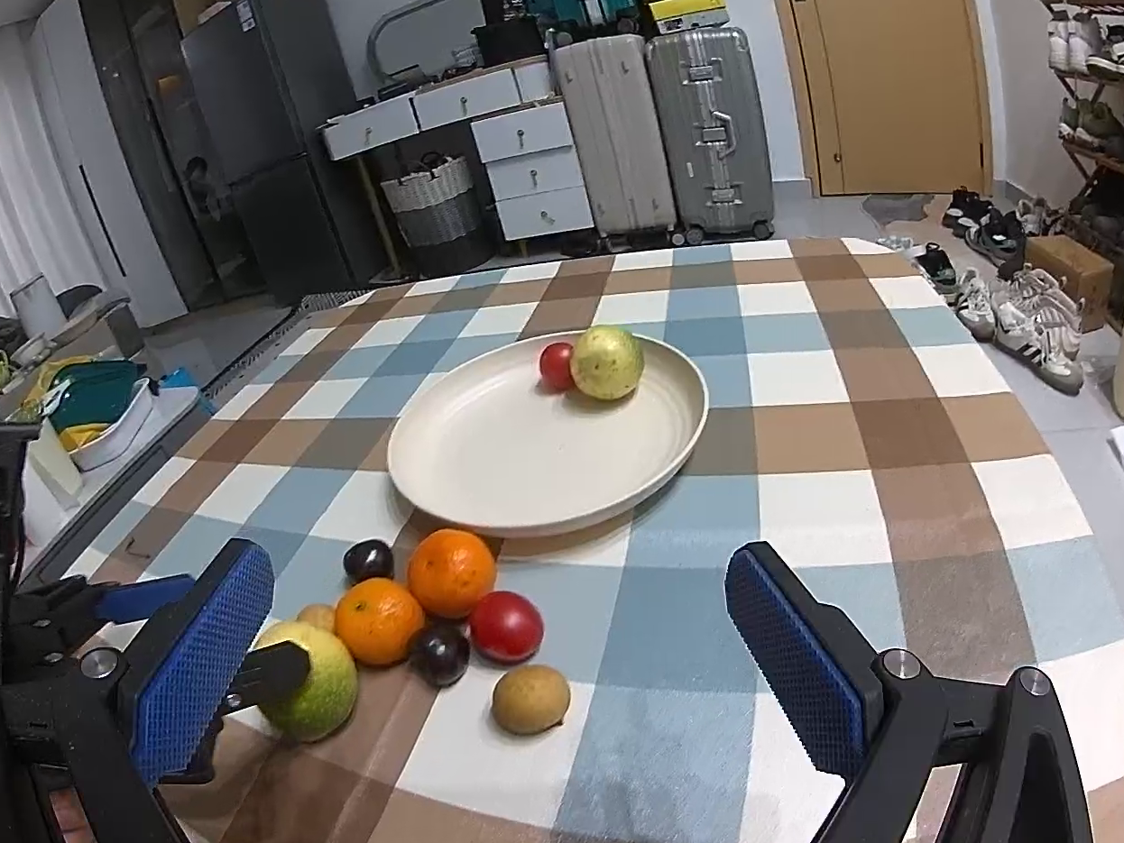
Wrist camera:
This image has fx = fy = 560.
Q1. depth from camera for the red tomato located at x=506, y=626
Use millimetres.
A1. About 211 mm.

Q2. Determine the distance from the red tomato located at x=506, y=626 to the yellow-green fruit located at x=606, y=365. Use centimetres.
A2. About 17.6 cm.

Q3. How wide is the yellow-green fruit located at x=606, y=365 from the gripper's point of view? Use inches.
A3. About 1.8 in.

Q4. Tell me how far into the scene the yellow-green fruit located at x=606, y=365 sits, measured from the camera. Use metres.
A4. About 0.333 m.

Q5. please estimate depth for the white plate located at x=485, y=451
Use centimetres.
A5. About 35.1 cm.

